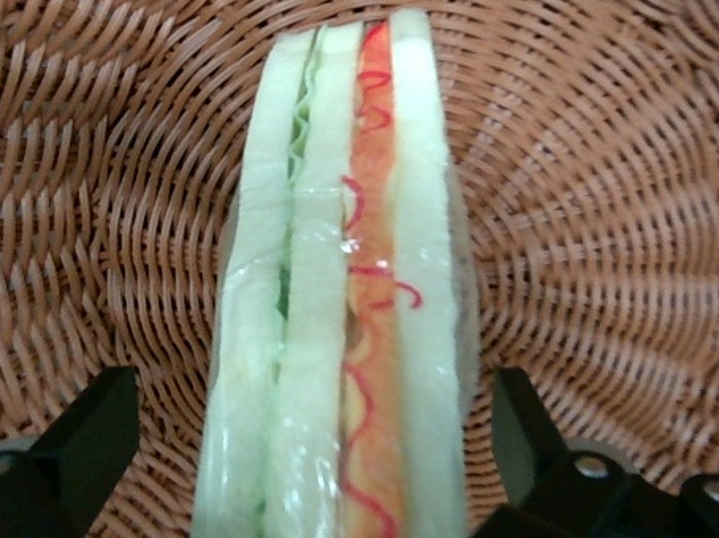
Looking at this frame, how far are the fingertips from the wrapped sandwich at (347, 271), in centimetres? Round it. Leave out the unit. -> 5
